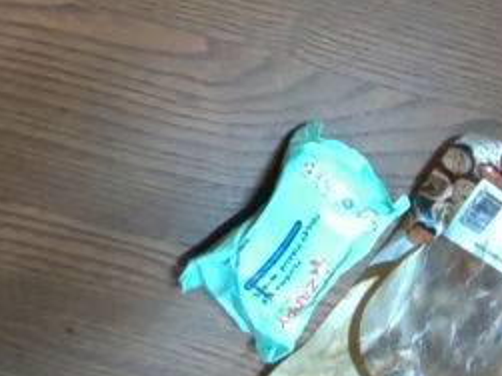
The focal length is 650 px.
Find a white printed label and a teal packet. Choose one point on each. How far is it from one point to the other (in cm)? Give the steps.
White printed label: pixel (493, 229), depth ≈ 35.4 cm
Teal packet: pixel (267, 271), depth ≈ 35.3 cm
Difference across the image ≈ 12.6 cm
Depth difference = 35.4 - 35.3 = 0.1 cm
Straight-line distance = √(difference across the image² + depth difference²) = √(12.6² + 0.1²) = 12.6 cm
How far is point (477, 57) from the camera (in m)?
0.397
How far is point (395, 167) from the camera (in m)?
0.392
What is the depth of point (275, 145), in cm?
38.7
